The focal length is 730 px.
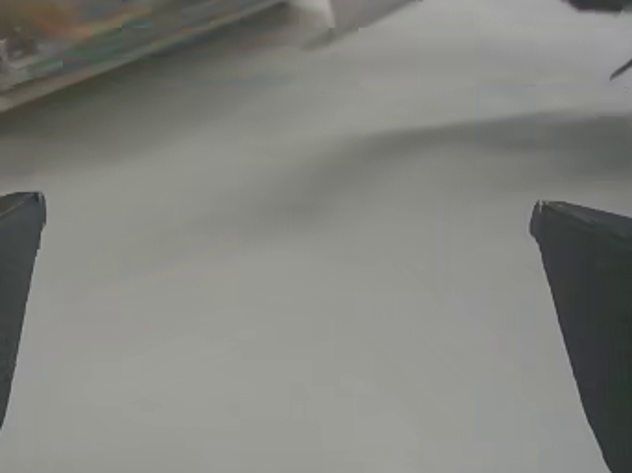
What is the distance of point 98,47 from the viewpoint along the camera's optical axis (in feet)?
1.026

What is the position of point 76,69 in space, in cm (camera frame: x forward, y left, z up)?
(30.9, 10.6, 7.4)

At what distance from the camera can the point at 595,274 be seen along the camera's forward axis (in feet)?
0.298

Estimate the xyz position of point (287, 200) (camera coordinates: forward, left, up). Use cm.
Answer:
(31.2, 1.3, 1.6)

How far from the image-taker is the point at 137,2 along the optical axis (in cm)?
31.8

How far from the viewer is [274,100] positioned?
388 mm

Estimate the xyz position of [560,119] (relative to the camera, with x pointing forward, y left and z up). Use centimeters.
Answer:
(41.4, -13.4, 6.6)

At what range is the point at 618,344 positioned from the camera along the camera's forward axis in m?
0.085

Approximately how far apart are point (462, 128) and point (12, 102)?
226 mm

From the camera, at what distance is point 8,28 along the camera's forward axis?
0.932 feet

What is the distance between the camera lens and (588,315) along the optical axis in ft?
0.303

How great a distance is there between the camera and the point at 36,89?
0.299 m

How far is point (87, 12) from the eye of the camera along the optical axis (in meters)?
0.300
